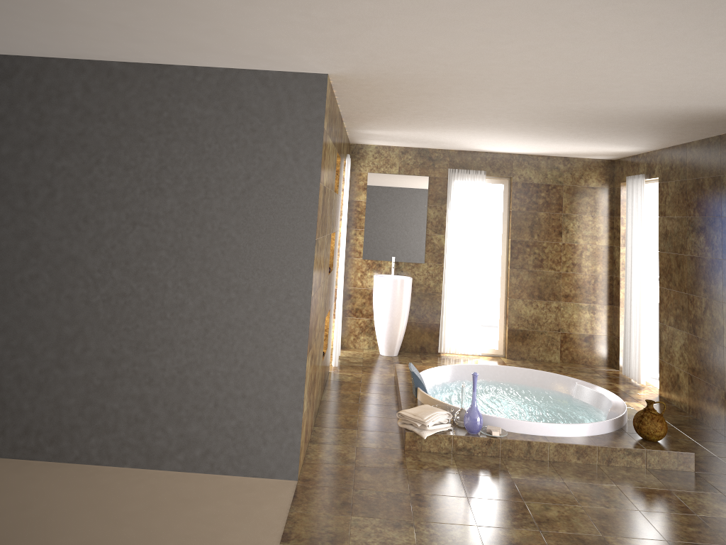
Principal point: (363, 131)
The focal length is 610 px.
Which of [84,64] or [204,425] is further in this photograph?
[84,64]

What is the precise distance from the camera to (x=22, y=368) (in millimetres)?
3790

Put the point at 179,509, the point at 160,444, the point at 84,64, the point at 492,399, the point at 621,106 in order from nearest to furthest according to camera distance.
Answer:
the point at 179,509 < the point at 160,444 < the point at 84,64 < the point at 621,106 < the point at 492,399

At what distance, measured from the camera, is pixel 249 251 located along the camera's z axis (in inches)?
152

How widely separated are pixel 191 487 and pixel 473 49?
2.93m

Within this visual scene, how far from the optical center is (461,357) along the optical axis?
7339 millimetres

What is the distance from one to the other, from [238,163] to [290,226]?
52 centimetres

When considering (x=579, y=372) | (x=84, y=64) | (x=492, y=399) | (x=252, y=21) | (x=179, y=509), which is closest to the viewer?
(x=252, y=21)

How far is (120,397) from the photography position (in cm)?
376

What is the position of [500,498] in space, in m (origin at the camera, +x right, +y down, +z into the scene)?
(0.81, 2.16, 3.61)

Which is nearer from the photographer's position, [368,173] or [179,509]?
[179,509]

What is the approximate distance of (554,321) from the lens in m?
7.46

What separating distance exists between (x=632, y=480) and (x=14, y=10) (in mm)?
4632

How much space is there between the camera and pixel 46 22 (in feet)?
10.7

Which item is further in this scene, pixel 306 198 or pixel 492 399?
pixel 492 399

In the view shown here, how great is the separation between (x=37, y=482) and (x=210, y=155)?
6.77 ft

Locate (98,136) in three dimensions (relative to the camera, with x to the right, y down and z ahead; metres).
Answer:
(-1.72, 0.03, 3.99)

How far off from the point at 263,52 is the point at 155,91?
91cm

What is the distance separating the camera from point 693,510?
11.9 feet

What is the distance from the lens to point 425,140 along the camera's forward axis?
279 inches

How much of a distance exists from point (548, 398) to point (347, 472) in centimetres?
247

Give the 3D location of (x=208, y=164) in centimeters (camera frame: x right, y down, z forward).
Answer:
(-99, 21, 395)

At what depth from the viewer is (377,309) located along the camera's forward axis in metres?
7.17
